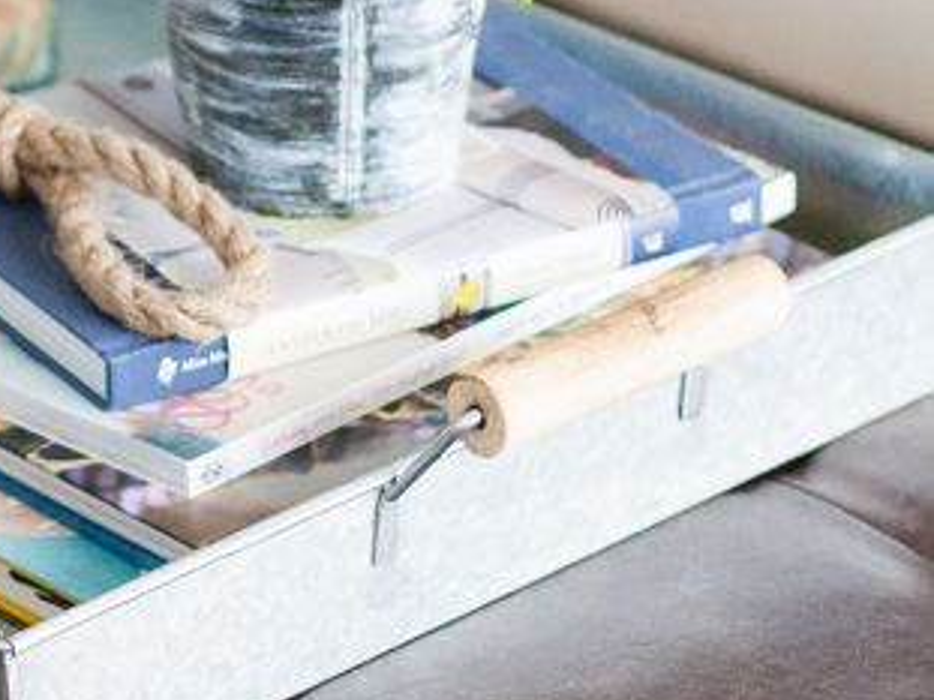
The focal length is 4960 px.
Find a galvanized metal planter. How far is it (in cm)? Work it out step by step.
Pixel: (322, 64)
Edges: (169, 37), (467, 88)
Span in pixels = √((467 - 169)² + (88 - 37)²) = 302 px
True span ≈ 10.5 cm
Distance = focal length · true span / span in pixels = 4960 · 10.5 / 302 = 172.5 cm
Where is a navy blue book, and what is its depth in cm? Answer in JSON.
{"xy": [346, 274], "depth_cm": 169.1}
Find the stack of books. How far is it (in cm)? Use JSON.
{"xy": [121, 422], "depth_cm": 164.2}
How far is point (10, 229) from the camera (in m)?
1.726
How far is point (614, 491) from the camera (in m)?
1.713
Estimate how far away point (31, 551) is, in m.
1.633
